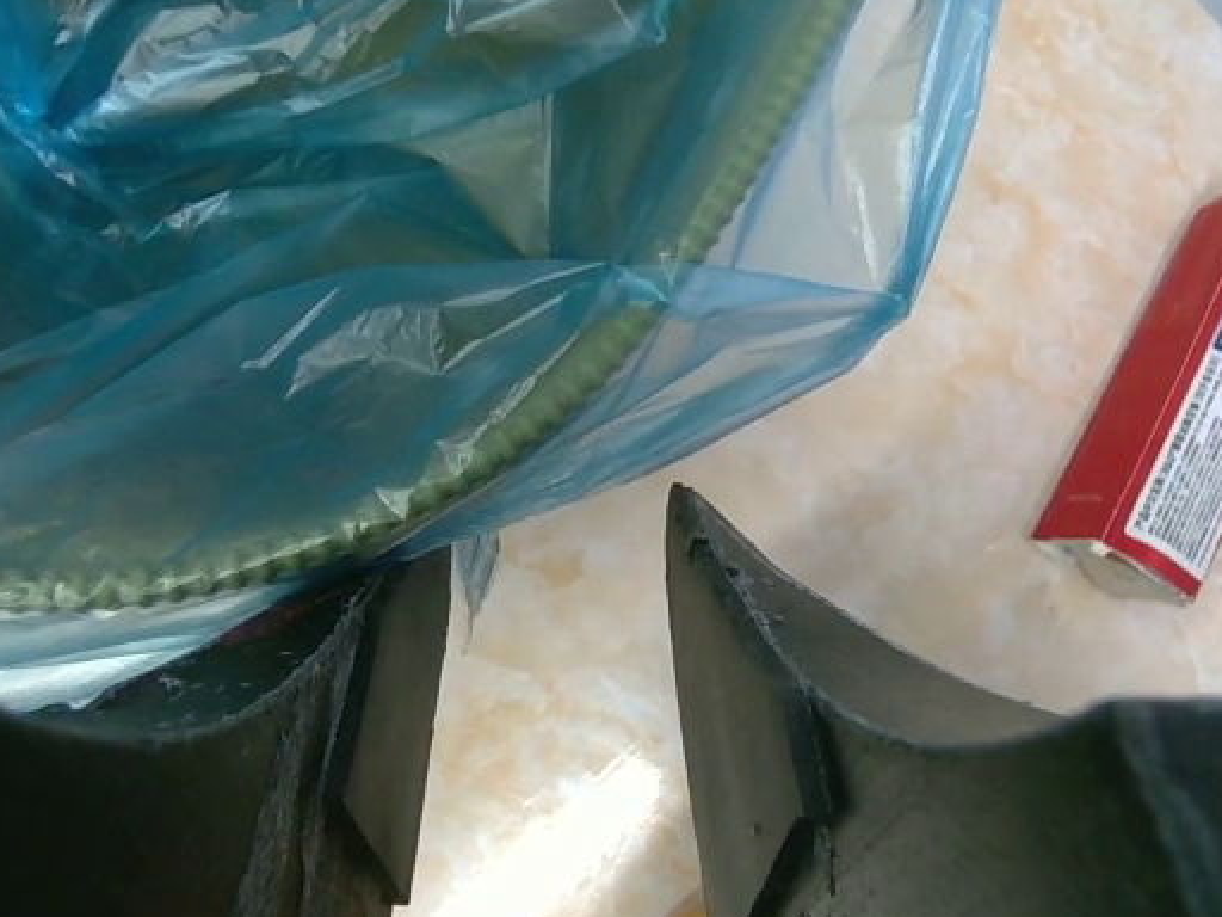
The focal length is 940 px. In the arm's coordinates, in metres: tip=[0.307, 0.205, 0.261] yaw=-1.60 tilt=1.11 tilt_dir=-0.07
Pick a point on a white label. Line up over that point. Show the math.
White label: pixel (1185, 507)
Spot straight below the gripper: (511, 574)
Gap right in the picture ≈ 0.258 m
Gap up in the picture ≈ 0.024 m
Picture right, in the arm's axes = (cos(yaw), sin(yaw)) = (cos(-1.60), sin(-1.60)) = (-0.029, -1.000)
Picture up, in the arm's axes = (-sin(yaw), cos(yaw)) = (1.000, -0.029)
Move = gap right · picture right + gap up · picture up = 0.258 · (-0.029, -1.000) + 0.024 · (1.000, -0.029) = (0.017, -0.259) m
New position = tip + move = (0.307, 0.205) + (0.017, -0.259) = (0.324, -0.054) m
Length of the move = √(0.017² + (-0.259)²) = 0.260 m
Lined up to begin with (within 0.02 m)? 0.260 ≥ 0.02, so no
